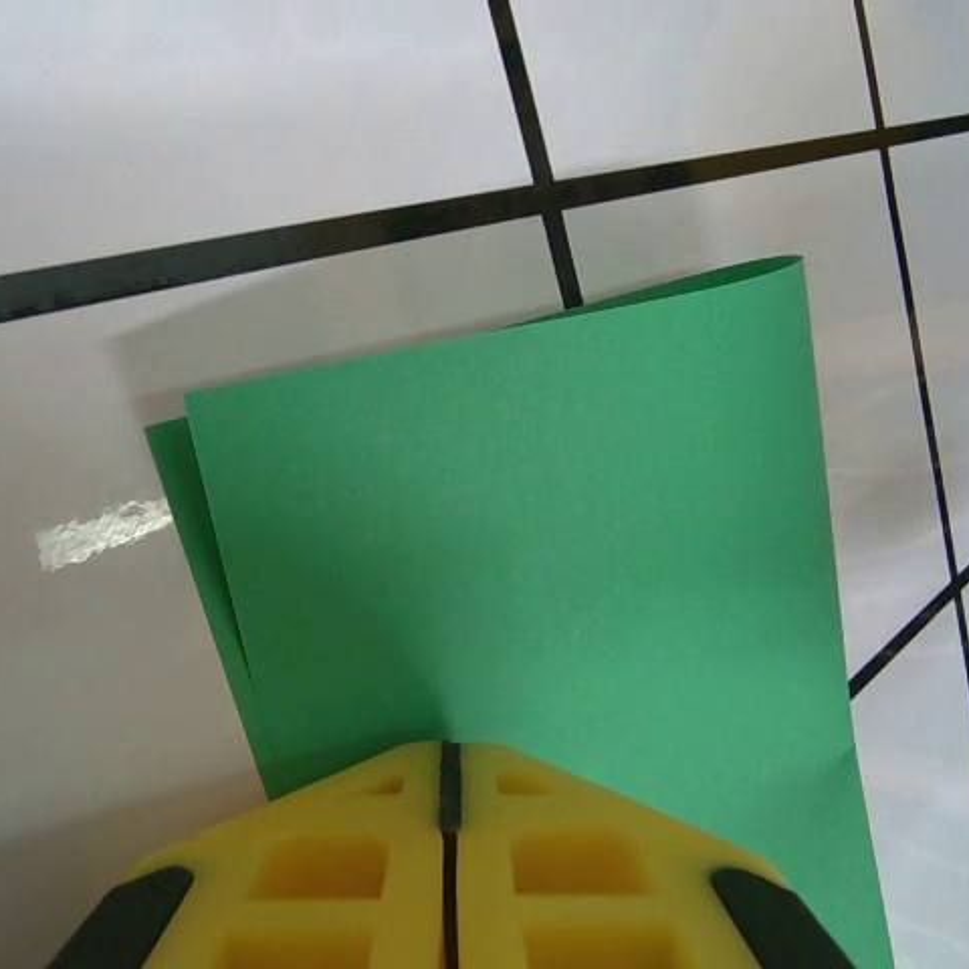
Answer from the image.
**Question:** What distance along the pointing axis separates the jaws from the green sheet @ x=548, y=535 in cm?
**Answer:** 1.5 centimetres

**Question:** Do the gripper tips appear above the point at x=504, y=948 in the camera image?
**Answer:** yes

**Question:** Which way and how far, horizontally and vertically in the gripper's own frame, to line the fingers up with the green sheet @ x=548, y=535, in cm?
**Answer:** 1.2 centimetres to the right, 2.5 centimetres up

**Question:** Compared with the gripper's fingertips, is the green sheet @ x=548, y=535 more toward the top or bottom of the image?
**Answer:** top

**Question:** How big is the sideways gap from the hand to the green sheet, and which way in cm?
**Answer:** 1.2 centimetres to the right

